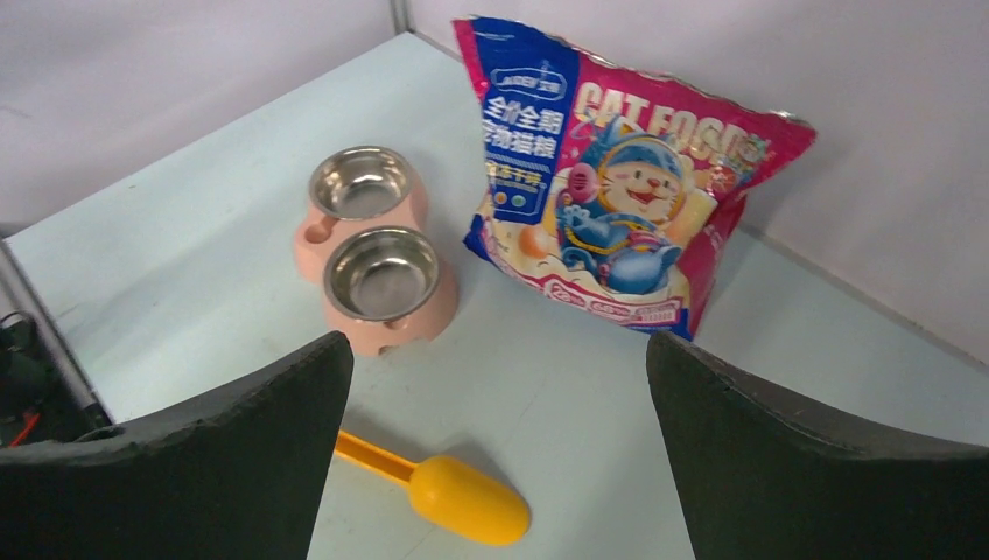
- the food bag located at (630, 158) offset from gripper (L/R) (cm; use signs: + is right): 12
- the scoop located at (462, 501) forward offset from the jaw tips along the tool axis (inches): 2
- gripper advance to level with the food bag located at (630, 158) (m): 0.28
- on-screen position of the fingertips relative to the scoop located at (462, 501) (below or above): above
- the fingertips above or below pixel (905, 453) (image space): above
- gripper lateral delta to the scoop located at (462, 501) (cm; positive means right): -3
